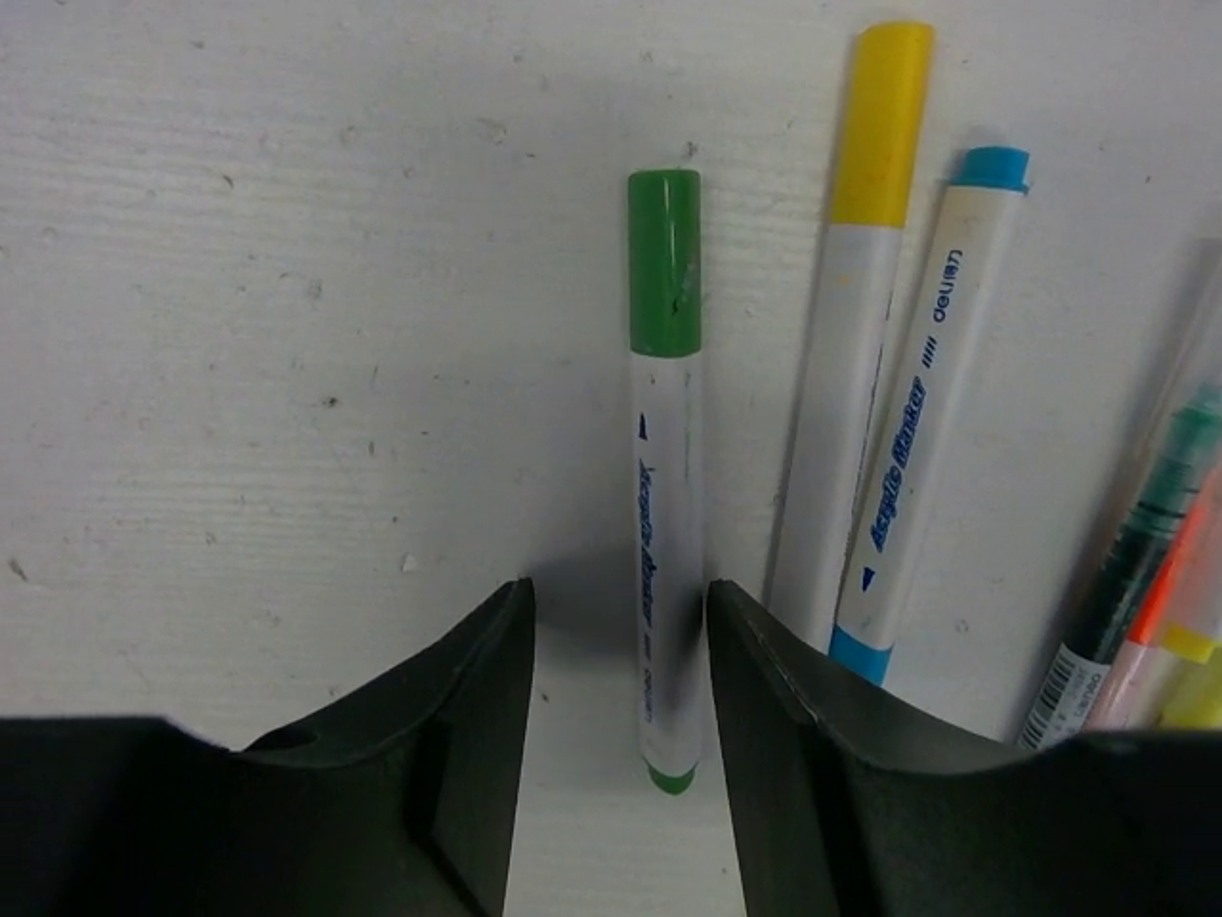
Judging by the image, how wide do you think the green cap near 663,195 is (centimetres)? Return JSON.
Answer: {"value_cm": 1}
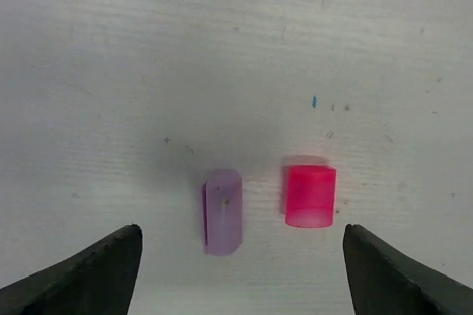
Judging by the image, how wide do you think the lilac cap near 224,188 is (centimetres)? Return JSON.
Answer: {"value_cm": 2}
